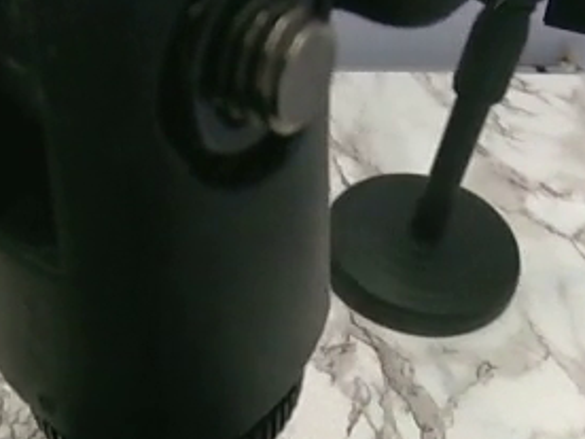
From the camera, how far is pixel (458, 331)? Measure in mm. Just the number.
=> 427
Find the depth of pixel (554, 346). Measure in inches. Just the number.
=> 17.0
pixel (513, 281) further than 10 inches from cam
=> Yes
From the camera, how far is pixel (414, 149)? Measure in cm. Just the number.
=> 53.4
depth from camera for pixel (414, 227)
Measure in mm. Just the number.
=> 449
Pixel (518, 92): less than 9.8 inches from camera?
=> No
